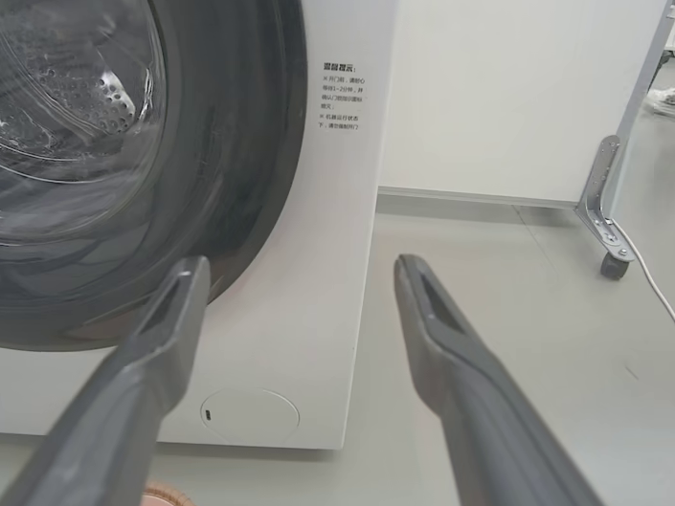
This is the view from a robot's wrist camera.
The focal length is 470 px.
- Compare the spot at pixel [626, 209] with the spot at pixel [287, 442]: which one is closer to the camera?
= spot at pixel [287, 442]
- From the camera's point of view, is the spot at pixel [415, 157] or the spot at pixel [143, 187] farther away?
= spot at pixel [415, 157]
- how far away is the spot at pixel [63, 153] from the camera in this shot
(in centimetres) Digits only.
= 40.9
- Say the depth of the spot at pixel [511, 119]. (in centimetres) Digits only.
= 99.3
- If you stretched a string from the spot at pixel [143, 187] straight to the spot at pixel [63, 153], how long would it be (centimetres)? Digits only.
= 9.8
- does the spot at pixel [196, 497] exceed 28cm in distance from the camera
= Yes
